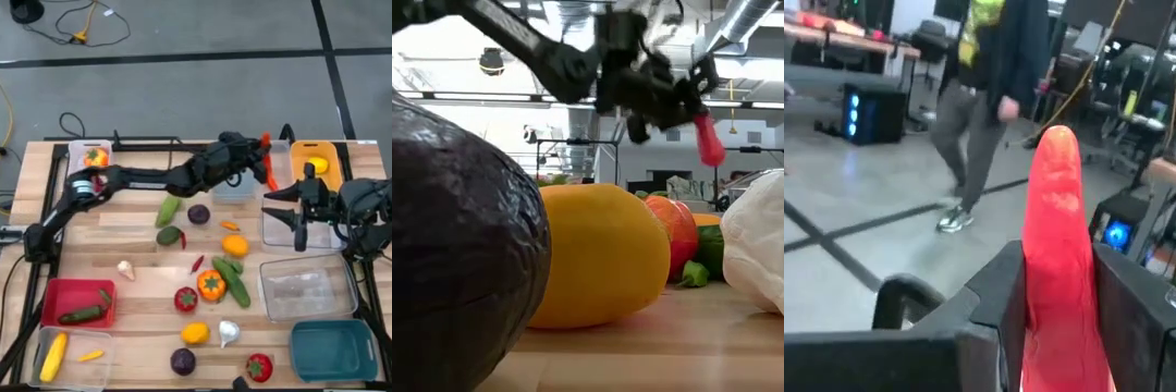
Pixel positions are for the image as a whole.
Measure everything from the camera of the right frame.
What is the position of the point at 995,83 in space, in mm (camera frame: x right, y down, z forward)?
(82, -544, 1711)

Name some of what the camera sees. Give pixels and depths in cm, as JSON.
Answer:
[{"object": "red chili pepper", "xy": [1055, 207], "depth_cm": 8.8}]

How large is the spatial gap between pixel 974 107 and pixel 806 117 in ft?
7.792

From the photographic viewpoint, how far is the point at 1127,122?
3.769 metres

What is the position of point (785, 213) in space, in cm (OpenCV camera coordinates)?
(-104.7, 9.3, 206.7)

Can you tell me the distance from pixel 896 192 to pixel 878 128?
3.271 ft

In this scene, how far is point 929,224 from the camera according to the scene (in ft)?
7.416

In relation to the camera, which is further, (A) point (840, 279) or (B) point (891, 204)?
(B) point (891, 204)

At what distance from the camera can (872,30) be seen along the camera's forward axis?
3.423m

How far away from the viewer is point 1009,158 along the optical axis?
12.761 feet

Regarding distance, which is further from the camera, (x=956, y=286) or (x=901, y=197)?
(x=901, y=197)

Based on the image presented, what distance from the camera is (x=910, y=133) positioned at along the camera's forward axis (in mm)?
3939

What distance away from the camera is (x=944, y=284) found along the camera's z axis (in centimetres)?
174.3

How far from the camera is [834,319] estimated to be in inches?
56.30

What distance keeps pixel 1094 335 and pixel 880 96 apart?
3339 millimetres

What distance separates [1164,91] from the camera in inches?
142.70

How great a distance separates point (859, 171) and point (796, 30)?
1.070 metres

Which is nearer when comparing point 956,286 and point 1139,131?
point 956,286
